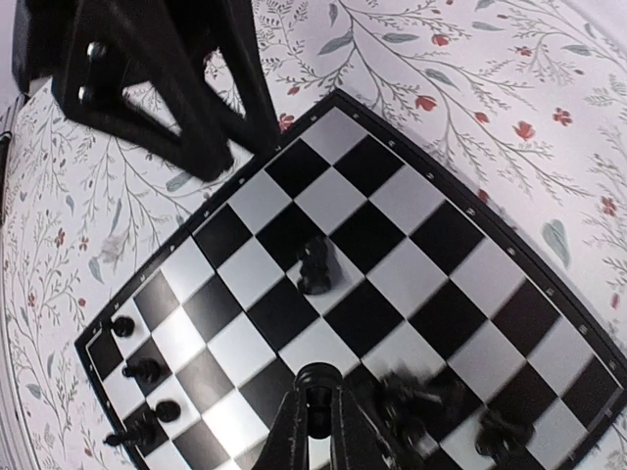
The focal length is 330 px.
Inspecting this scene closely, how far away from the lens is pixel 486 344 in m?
0.150

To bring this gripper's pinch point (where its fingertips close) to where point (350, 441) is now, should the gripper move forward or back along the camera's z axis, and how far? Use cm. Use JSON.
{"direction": "back", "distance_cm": 2.8}

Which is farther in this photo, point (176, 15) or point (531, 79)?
point (531, 79)

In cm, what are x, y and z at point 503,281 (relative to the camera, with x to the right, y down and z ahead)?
(10.0, 2.6, 15.7)

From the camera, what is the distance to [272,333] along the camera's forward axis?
177 millimetres

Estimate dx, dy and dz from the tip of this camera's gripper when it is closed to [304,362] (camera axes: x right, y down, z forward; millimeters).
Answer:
(-7, 17, 75)

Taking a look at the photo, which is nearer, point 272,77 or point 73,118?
point 73,118

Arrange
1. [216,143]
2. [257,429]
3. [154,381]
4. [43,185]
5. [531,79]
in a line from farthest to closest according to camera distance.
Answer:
[43,185] > [531,79] > [154,381] > [257,429] > [216,143]

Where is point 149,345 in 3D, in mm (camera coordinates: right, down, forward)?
(-108, 74, 192)

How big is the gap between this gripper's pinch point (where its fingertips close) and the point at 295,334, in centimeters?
8.2

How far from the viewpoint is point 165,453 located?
0.548 feet

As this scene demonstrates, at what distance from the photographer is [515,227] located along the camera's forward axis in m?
0.179

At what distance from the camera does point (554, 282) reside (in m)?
0.149

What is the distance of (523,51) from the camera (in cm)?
21.4

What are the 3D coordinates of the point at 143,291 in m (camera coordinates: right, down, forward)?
(-0.117, 0.040, 0.206)

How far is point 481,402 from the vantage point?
0.141 metres

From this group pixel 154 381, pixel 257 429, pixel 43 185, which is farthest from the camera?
pixel 43 185

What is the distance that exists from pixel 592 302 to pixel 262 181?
223mm

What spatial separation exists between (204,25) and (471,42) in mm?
223

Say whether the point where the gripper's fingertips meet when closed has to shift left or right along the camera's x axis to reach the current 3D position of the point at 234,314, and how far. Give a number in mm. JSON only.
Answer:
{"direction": "left", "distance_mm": 48}

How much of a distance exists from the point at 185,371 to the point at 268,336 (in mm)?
60

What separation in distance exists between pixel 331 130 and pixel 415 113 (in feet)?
0.208

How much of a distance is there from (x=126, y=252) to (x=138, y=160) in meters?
0.086

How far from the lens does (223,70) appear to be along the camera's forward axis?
277mm

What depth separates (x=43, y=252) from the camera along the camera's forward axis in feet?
0.887

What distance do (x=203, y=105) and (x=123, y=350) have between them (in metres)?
0.184

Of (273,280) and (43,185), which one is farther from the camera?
(43,185)
